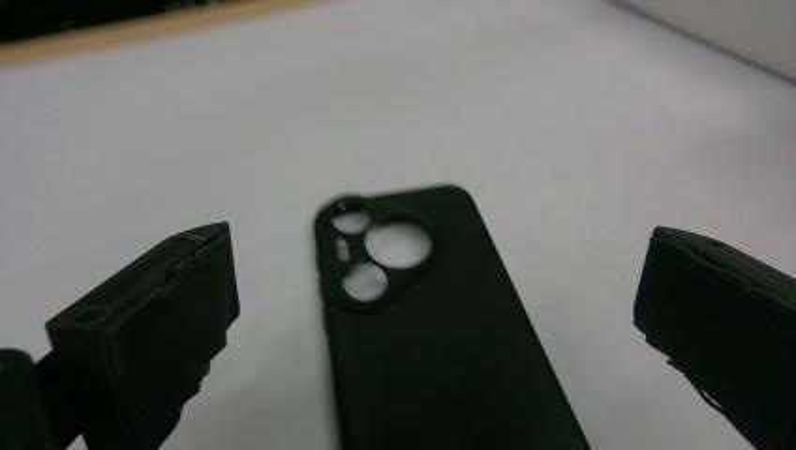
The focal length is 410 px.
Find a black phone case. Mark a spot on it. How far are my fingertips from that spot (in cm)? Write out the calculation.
Where the fingertips would meet: pixel (432, 252), depth ≈ 11.4 cm
Black phone case: pixel (432, 329), depth ≈ 15.3 cm
Forward = object depth - fingertip depth = 15.3 - 11.4 = 3.9 cm
Right of the fingertips ≈ 0.3 cm
Down from the fingertips ≈ 3.1 cm
Total distance = √(forward² + right² + down²) = √(3.9² + 0.3² + 3.1²) = 5.0 cm
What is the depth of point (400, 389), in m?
0.139
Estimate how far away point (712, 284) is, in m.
0.072
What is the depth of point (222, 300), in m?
0.081
